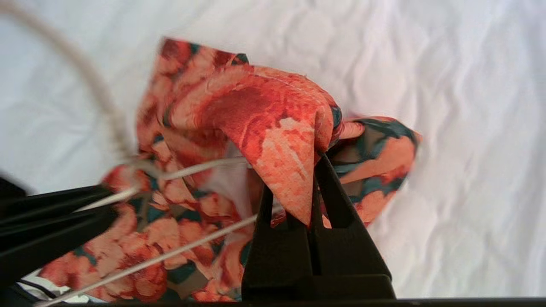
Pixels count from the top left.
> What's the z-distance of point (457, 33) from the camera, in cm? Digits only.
36.6
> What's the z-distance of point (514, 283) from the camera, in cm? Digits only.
33.7
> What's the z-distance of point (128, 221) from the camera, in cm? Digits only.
39.2
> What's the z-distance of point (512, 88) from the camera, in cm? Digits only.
34.8
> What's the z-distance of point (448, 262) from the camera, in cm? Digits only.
35.2
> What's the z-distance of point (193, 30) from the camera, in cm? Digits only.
42.2
